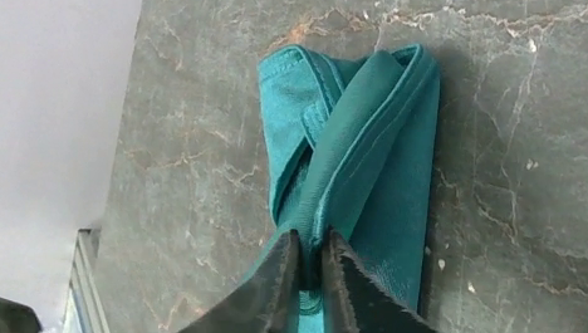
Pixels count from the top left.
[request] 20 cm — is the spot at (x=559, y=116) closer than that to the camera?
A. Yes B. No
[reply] A
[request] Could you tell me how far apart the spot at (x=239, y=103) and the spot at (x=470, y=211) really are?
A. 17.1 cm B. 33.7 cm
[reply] A
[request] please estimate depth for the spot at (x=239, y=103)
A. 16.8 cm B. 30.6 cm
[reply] B
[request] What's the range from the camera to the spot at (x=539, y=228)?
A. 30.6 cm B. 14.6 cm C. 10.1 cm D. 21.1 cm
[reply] B
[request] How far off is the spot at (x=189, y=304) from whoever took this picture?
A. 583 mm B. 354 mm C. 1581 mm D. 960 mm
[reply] B
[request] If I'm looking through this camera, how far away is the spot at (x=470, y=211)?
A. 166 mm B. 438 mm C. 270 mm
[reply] A
